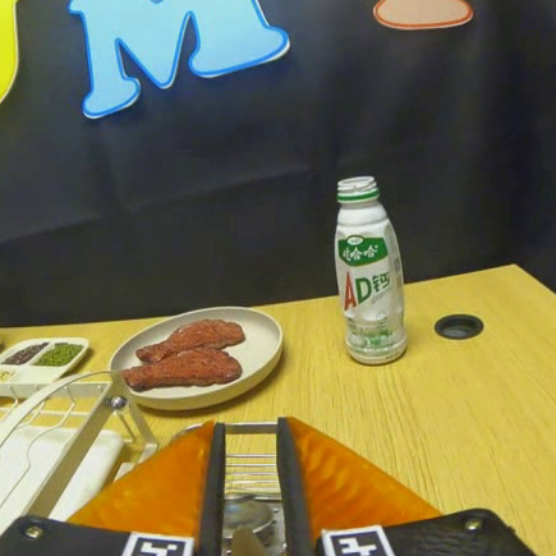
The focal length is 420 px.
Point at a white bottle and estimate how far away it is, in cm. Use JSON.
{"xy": [367, 246], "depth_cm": 34.7}
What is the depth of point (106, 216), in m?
0.638
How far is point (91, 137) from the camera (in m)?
0.604
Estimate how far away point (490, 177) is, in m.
0.524
